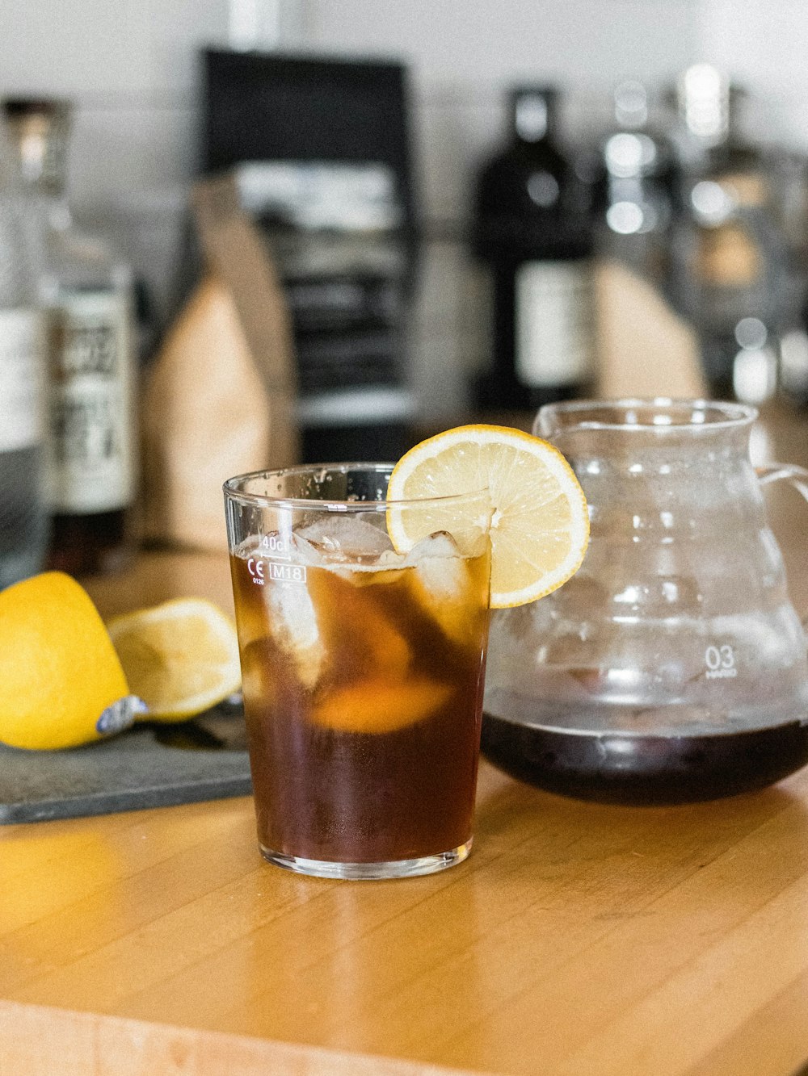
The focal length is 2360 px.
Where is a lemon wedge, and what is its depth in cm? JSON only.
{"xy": [515, 504], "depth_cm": 73.0}
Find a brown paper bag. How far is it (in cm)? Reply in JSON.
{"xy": [219, 382], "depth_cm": 113.8}
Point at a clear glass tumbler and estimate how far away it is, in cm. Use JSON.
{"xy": [360, 667], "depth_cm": 70.4}
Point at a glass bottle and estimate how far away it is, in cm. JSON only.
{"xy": [726, 238], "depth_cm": 165.4}
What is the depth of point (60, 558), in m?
1.105
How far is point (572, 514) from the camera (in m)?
0.730
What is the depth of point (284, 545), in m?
0.711
